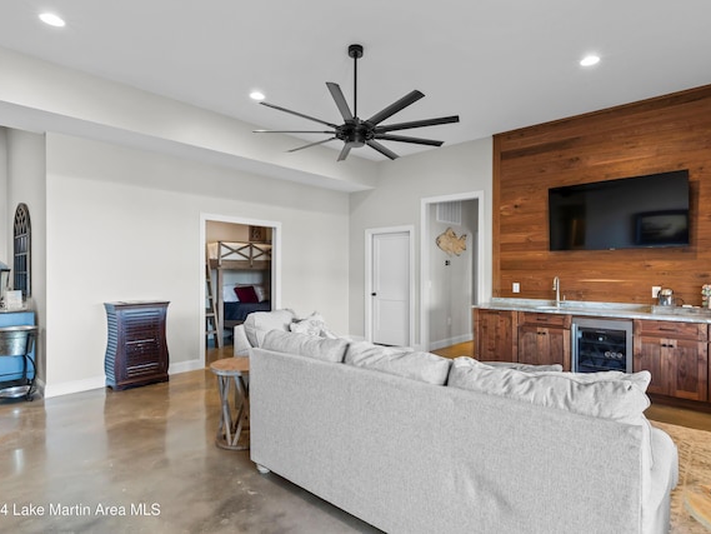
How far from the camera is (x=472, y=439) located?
1.62 meters

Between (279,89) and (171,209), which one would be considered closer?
(279,89)

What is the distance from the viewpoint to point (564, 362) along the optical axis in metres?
4.43

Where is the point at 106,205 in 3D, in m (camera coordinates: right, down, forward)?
(-2.79, -0.69, 4.73)

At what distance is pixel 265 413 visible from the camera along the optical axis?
2.53m

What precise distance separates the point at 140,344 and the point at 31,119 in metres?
2.44

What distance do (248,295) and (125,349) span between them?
363 cm

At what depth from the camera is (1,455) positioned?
296 cm

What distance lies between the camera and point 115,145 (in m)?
4.78

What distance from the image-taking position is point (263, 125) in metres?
5.31

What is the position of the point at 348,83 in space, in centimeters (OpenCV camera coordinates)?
(-7, -181, 412)

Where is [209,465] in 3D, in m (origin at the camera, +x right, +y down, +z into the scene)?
(-0.97, 1.33, 2.80)

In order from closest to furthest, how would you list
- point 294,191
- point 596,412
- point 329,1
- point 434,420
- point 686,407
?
point 596,412 → point 434,420 → point 329,1 → point 686,407 → point 294,191

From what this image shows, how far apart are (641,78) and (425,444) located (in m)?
4.10

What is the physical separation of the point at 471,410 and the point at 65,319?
449cm

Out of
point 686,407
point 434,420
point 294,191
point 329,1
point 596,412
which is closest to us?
point 596,412

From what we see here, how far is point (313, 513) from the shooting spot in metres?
2.25

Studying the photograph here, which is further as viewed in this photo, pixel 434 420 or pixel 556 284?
pixel 556 284

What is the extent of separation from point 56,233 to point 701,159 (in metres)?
6.61

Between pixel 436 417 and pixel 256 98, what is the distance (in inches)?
154

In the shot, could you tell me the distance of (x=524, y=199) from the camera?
5.34 m

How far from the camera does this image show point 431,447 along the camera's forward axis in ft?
5.71

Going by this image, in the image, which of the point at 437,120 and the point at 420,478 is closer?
the point at 420,478
